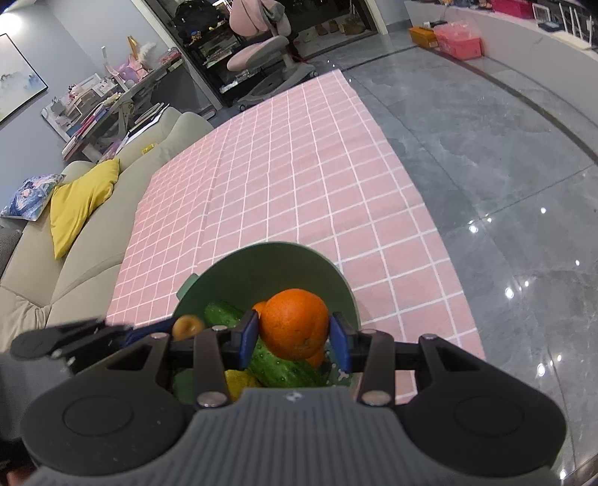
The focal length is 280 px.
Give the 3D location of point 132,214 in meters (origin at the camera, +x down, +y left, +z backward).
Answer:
(-0.114, 0.500, -0.744)

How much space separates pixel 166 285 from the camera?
43.5 centimetres

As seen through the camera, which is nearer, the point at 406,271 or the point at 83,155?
the point at 406,271

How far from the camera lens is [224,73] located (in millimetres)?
2141

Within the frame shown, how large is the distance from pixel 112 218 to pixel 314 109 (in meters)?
0.739

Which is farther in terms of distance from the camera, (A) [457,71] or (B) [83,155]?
(B) [83,155]

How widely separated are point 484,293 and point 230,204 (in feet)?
1.988

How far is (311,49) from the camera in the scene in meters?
2.438

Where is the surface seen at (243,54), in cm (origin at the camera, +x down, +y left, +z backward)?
(-136.2, 36.2, -155.8)

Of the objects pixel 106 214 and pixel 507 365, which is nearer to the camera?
pixel 507 365

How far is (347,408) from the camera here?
0.053 meters

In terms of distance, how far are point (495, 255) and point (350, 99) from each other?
0.524 m

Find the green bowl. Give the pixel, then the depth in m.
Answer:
(261, 261), 0.267 m

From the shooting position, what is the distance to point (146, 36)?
5.444 feet

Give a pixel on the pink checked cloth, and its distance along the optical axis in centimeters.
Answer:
(280, 168), 46.9 centimeters

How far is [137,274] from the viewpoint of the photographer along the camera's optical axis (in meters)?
0.511

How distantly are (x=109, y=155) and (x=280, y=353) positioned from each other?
164.4 cm

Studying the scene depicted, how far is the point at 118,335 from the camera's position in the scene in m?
0.164

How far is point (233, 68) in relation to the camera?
1.629 metres
